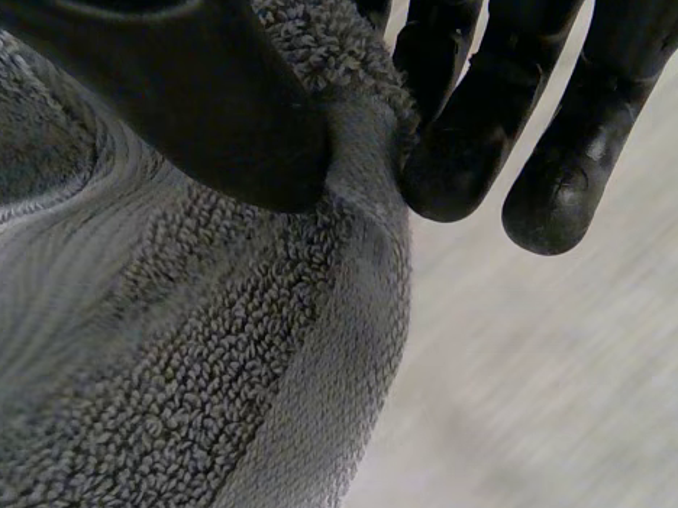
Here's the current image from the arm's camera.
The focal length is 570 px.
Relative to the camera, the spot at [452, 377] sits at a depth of 0.54 m.
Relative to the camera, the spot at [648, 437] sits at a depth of 0.48 m.
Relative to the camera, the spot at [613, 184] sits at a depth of 0.49 m.
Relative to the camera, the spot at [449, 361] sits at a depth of 0.54 m.
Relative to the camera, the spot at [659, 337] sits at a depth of 0.48 m.
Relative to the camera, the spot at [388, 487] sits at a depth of 0.56 m.
